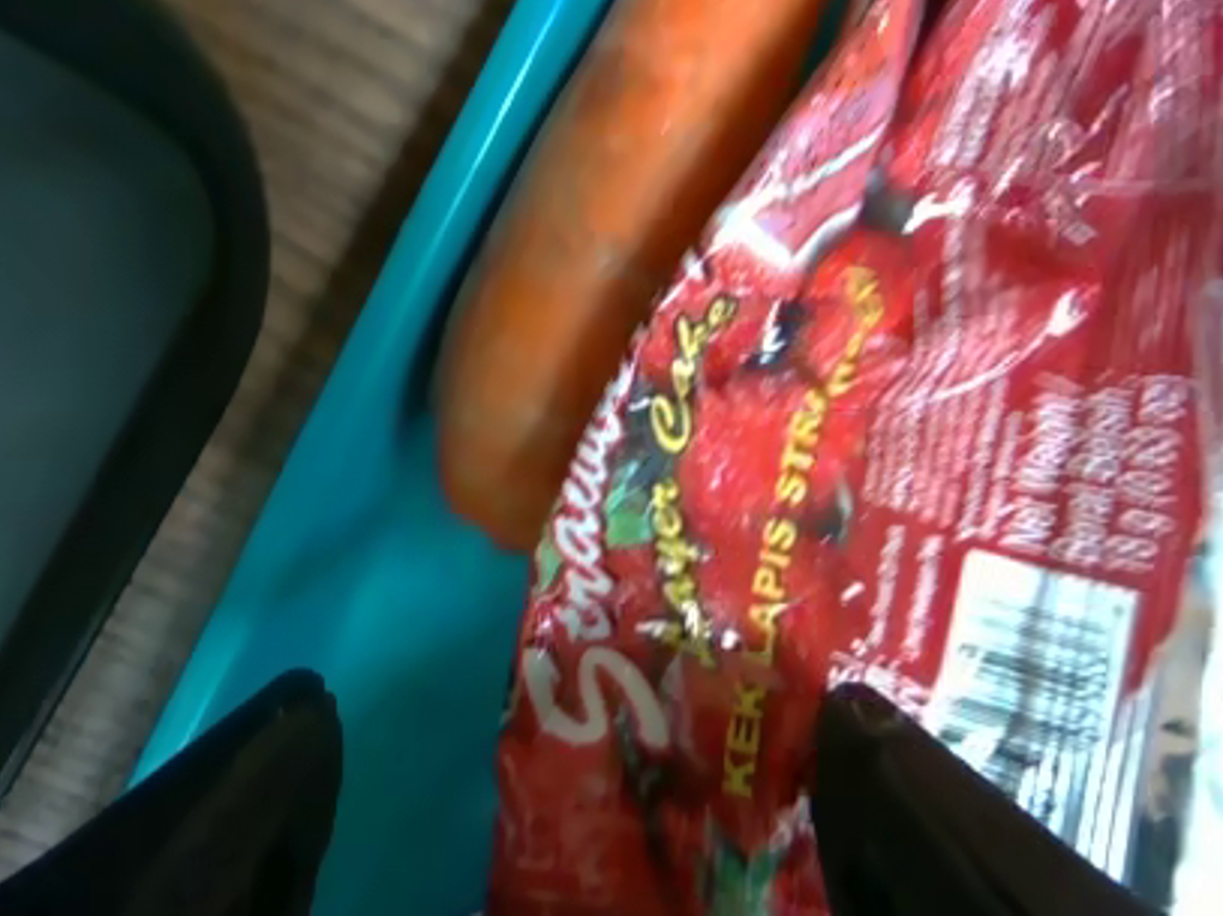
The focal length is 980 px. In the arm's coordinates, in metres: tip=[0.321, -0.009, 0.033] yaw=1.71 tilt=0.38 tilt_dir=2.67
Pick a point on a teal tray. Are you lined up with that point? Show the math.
Teal tray: pixel (368, 584)
Going straight down, the gripper lands at: (569, 723)
Gap right in the image ~ -0.019 m
Gap up in the image ~ 0.002 m
Image right, in the arm's axes = (cos(yaw), sin(yaw)) = (cos(1.71), sin(1.71)) = (-0.139, 0.990)
Image up, in the arm's axes = (-sin(yaw), cos(yaw)) = (-0.990, -0.139)
Move = gap right * image right + gap up * image up = -0.019 * (-0.139, 0.990) + 0.002 * (-0.990, -0.139) = (0.001, -0.019) m
New position = tip + move = (0.321, -0.009) + (0.001, -0.019) = (0.322, -0.028) m
Length of the move = sqrt(0.001**2 + (-0.019)**2) = 0.019 m
Lined up (within 0.02 m)? 0.019 < 0.02, so yes
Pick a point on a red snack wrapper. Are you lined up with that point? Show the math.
Red snack wrapper: pixel (936, 376)
Going straight down, the gripper lands at: (569, 723)
Gap right in the image ~ 0.041 m
Gap up in the image ~ 0.033 m
Image right, in the arm's axes = (cos(yaw), sin(yaw)) = (cos(1.71), sin(1.71)) = (-0.139, 0.990)
Image up, in the arm's axes = (-sin(yaw), cos(yaw)) = (-0.990, -0.139)
Move = gap right * image right + gap up * image up = 0.041 * (-0.139, 0.990) + 0.033 * (-0.990, -0.139) = (-0.038, 0.036) m
New position = tip + move = (0.321, -0.009) + (-0.038, 0.036) = (0.283, 0.027) m
Length of the move = sqrt((-0.038)**2 + 0.036**2) = 0.052 m
Lined up (within 0.02 m)? 0.052 >= 0.02, so no
